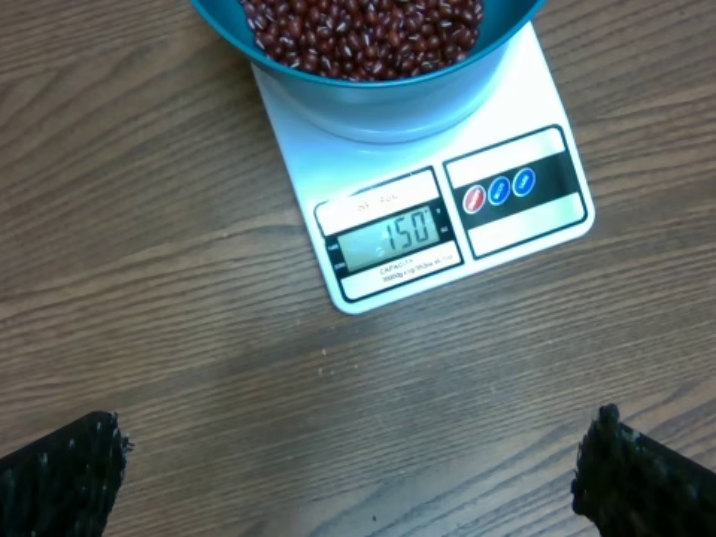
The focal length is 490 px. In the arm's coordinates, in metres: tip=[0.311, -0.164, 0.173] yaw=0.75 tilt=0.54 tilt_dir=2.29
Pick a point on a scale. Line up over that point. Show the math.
Scale: pixel (533, 112)
Spot straight below the gripper: (352, 358)
Offset right in the picture: about 0.096 m
Offset up in the picture: about 0.134 m
Picture right, in the arm's axes = (cos(yaw), sin(yaw)) = (cos(0.75), sin(0.75)) = (0.732, 0.682)
Picture up, in the arm's axes = (-sin(yaw), cos(yaw)) = (-0.682, 0.732)
Move = offset right * picture right + offset up * picture up = 0.096 * (0.732, 0.682) + 0.134 * (-0.682, 0.732) = (-0.021, 0.164) m
Target = tip + move = (0.311, -0.164) + (-0.021, 0.164) = (0.290, 0.000) m
Distance to move = sqrt((-0.021)^2 + 0.164^2) = 0.165 m
Already lined up (within 0.02 m)? 0.165 >= 0.02, so no
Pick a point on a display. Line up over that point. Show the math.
Display: pixel (396, 233)
Spot straight below the gripper: (352, 358)
Offset right in the picture: about 0.022 m
Offset up in the picture: about 0.068 m
Picture right, in the arm's axes = (cos(yaw), sin(yaw)) = (cos(0.75), sin(0.75)) = (0.732, 0.682)
Picture up, in the arm's axes = (-sin(yaw), cos(yaw)) = (-0.682, 0.732)
Move = offset right * picture right + offset up * picture up = 0.022 * (0.732, 0.682) + 0.068 * (-0.682, 0.732) = (-0.030, 0.065) m
Target = tip + move = (0.311, -0.164) + (-0.030, 0.065) = (0.281, -0.099) m
Distance to move = sqrt((-0.030)^2 + 0.065^2) = 0.072 m
Already lined up (within 0.02 m)? 0.072 >= 0.02, so no
